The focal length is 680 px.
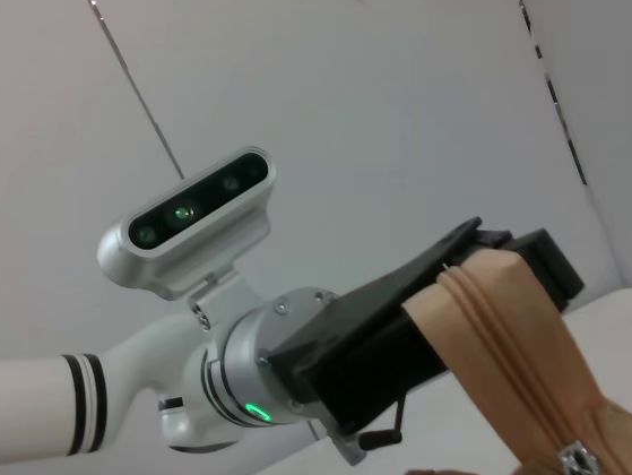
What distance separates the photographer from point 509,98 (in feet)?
2.490

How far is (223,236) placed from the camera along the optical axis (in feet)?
1.110

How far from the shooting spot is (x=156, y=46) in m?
0.686

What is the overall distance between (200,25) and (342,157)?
19.5 centimetres

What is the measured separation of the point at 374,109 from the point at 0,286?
426 mm

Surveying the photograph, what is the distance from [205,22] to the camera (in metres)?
0.690

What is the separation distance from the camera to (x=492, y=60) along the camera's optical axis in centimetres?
74.7

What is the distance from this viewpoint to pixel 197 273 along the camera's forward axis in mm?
334

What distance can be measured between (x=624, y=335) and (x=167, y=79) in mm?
534

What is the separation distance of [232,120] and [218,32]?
0.087 metres

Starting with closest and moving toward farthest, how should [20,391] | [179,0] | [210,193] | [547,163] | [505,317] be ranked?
[505,317]
[210,193]
[20,391]
[179,0]
[547,163]

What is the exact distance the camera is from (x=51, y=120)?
26.83 inches

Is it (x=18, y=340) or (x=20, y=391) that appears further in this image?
(x=18, y=340)

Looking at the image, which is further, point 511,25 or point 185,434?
point 511,25

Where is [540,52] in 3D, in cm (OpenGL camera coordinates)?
(24.6, 20.2, -75.6)

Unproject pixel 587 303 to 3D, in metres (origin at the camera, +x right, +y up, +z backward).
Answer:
(0.322, -0.079, -0.812)

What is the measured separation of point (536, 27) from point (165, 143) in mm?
415

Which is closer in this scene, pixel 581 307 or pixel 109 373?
pixel 109 373

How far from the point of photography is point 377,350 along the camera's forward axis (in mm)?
214

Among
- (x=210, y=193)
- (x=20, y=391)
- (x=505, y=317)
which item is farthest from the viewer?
(x=20, y=391)

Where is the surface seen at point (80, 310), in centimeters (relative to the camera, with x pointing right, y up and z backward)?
(-24.5, -7.6, -71.9)

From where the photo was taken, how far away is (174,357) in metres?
0.484

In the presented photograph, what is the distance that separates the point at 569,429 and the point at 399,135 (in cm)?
57.5
